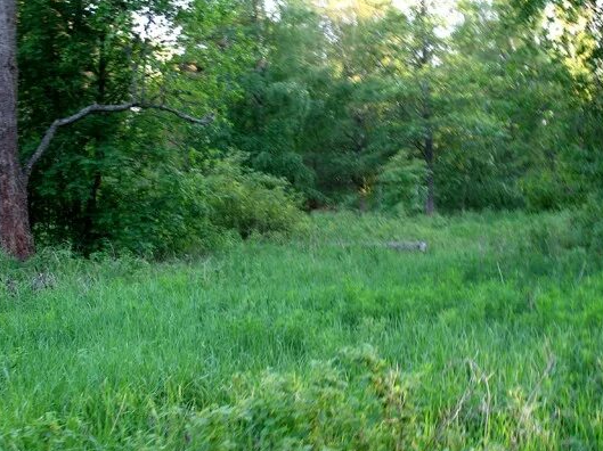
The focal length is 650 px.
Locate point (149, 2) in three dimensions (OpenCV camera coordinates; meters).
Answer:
(-2.96, -4.38, 12.93)

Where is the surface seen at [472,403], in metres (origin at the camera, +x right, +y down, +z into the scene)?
(1.10, 1.15, 4.16)

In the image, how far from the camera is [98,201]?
14.7m

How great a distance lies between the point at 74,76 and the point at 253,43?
4119 millimetres

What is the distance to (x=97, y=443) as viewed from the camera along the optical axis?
141 inches

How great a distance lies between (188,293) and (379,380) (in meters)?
5.32

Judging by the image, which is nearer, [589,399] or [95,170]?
[589,399]

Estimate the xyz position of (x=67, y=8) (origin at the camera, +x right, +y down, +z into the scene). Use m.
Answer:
(-4.80, -4.48, 13.67)

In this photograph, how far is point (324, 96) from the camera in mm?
31237

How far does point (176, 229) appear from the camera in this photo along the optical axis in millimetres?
14604

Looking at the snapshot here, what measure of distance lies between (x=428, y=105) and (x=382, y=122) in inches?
129

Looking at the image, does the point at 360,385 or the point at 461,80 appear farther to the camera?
the point at 461,80

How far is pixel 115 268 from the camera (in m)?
11.0

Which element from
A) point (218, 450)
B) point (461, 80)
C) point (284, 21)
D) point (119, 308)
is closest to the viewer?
point (218, 450)

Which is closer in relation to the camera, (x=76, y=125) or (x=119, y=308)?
(x=119, y=308)

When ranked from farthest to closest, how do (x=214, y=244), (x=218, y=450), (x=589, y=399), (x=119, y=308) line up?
1. (x=214, y=244)
2. (x=119, y=308)
3. (x=589, y=399)
4. (x=218, y=450)

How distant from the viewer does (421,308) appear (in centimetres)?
738

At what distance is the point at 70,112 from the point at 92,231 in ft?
8.54

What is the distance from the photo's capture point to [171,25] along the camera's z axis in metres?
13.7

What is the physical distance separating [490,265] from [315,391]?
21.8 ft

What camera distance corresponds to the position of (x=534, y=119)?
36.7 ft

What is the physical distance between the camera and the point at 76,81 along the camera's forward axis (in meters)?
14.0

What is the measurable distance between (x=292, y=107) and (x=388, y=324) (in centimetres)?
2329
